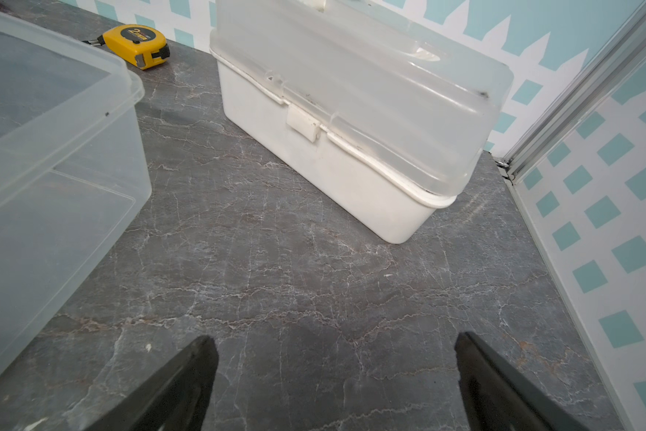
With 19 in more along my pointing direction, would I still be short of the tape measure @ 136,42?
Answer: Nope.
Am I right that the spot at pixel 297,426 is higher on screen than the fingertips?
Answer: Nope.
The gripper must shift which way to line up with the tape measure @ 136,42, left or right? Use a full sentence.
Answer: To grasp the tape measure @ 136,42, the jaws have to slide left.
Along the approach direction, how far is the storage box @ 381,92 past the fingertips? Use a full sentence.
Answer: The storage box @ 381,92 lies ahead of the gripper tips, along the gripper axis, by 13.2 cm.
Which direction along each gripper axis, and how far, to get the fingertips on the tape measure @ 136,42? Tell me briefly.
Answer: Go 24.0 cm left, 12.8 cm up and 28.6 cm forward.
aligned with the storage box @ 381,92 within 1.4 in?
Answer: Nope.
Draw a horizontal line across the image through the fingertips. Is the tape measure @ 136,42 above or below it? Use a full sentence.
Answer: The tape measure @ 136,42 appears above the fingertips in the image.
